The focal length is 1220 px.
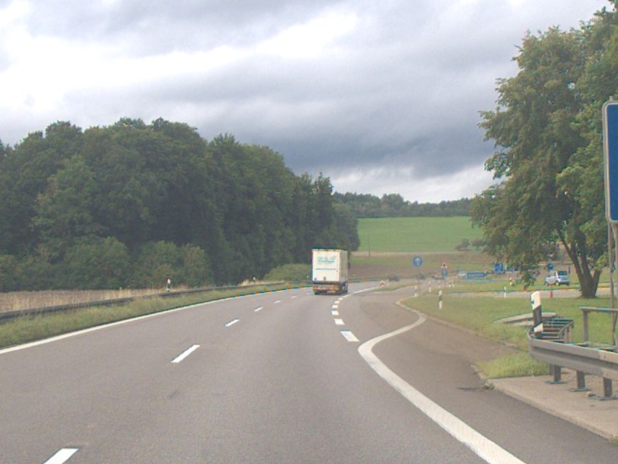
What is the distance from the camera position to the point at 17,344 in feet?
89.3

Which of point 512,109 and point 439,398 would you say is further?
point 512,109

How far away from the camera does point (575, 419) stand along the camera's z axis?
45.2 feet

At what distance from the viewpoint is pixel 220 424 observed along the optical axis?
13.1 meters

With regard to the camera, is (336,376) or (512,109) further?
(512,109)

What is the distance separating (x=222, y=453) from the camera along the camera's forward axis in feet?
35.5

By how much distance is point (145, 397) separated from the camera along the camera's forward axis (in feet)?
52.7

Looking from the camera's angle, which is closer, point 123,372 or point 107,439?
point 107,439

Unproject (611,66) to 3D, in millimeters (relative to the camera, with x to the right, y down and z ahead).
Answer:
(13919, -7223, 56699)

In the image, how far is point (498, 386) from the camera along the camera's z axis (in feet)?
60.2

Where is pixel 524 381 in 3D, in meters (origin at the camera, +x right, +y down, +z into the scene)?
(3.18, 2.10, 17.95)

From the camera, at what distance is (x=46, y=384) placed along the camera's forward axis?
1768 centimetres

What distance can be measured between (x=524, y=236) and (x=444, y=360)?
1936 inches

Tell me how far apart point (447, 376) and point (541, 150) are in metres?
53.1

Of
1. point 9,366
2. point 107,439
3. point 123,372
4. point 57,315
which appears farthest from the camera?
point 57,315

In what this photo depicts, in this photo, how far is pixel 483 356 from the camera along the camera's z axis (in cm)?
2478

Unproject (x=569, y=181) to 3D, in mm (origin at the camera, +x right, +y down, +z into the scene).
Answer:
(13196, -2414, 62040)

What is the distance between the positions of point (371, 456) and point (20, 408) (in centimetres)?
536

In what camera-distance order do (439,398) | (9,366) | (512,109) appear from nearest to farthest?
1. (439,398)
2. (9,366)
3. (512,109)

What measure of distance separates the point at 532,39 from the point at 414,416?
6223 centimetres

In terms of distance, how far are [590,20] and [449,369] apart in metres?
51.9

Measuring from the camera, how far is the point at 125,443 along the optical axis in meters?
11.2

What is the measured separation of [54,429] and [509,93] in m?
62.2
